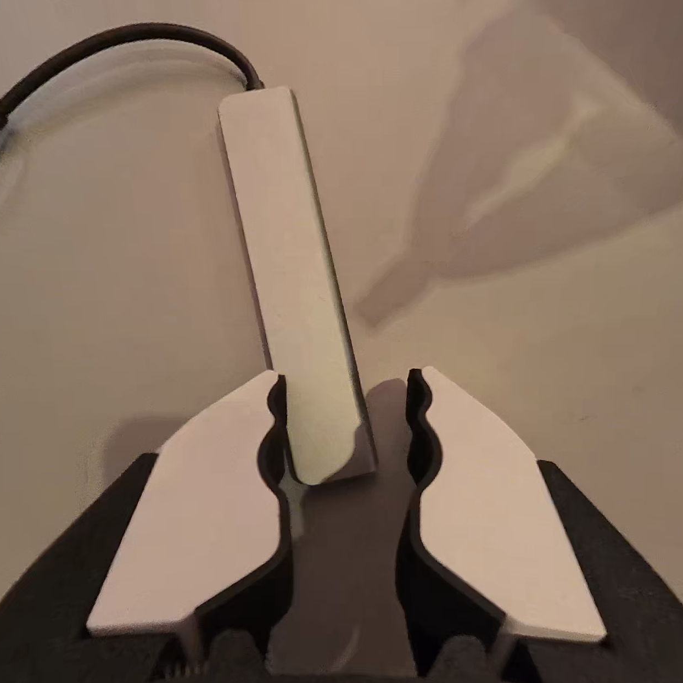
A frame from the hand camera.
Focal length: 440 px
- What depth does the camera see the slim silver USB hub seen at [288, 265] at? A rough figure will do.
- 16 cm
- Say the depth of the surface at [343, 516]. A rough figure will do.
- 15 cm
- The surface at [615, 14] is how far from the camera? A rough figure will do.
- 19 cm
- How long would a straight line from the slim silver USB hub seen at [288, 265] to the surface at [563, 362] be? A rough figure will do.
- 11 cm
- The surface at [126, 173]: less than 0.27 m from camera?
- yes
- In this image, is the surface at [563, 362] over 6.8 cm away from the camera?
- yes
